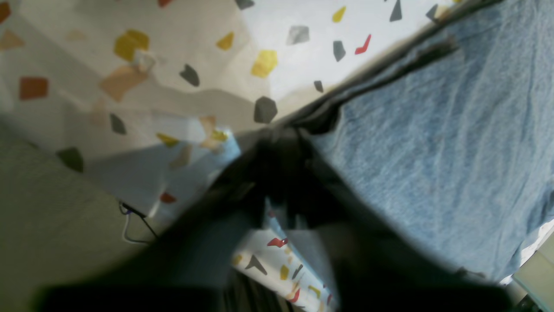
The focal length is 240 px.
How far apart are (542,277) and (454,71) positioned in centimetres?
80.0

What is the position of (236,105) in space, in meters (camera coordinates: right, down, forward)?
(-0.023, -0.027, 0.118)

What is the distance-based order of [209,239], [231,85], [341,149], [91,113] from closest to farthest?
[209,239] → [91,113] → [231,85] → [341,149]

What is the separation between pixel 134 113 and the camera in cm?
9.9

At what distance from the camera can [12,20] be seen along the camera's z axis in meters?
0.071

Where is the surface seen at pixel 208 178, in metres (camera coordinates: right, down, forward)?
(-0.040, 0.011, 0.128)

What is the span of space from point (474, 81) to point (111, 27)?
0.679ft

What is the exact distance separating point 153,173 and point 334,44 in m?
0.110

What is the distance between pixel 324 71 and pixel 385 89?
0.128 ft

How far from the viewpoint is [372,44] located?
0.424 feet

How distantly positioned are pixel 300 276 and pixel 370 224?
15.1 cm

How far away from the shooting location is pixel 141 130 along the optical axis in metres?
0.102

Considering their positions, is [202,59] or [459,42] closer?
[202,59]

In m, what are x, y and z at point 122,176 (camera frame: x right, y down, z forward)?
(-0.068, 0.008, 0.101)

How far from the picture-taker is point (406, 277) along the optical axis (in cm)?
5.3

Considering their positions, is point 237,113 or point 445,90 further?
point 445,90

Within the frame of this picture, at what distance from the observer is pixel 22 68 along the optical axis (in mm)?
74

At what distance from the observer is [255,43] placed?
10.8 centimetres

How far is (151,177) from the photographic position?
0.359ft

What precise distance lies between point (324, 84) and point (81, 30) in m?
0.107

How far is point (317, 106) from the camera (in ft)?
0.446

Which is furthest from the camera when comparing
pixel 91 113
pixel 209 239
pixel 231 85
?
pixel 231 85

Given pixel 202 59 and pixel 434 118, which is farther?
pixel 434 118
